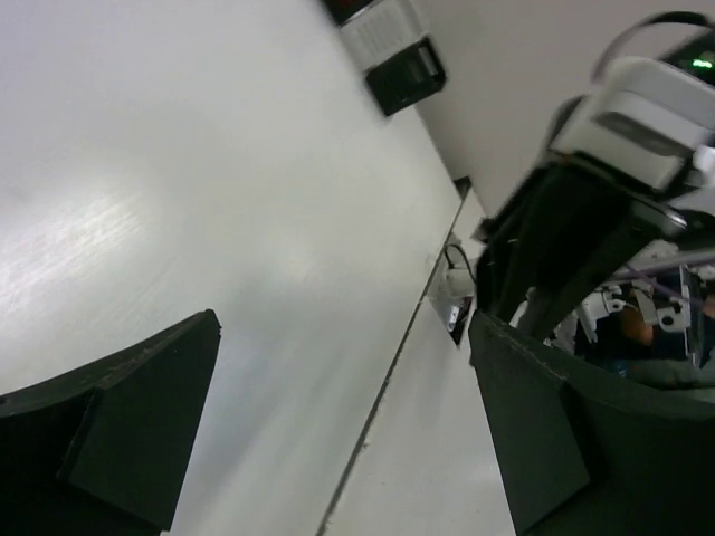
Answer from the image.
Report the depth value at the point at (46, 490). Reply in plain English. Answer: 2.7 inches or so.
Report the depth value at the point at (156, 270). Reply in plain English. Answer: 14.6 inches or so.
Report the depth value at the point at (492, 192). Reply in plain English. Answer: 39.9 inches or so.
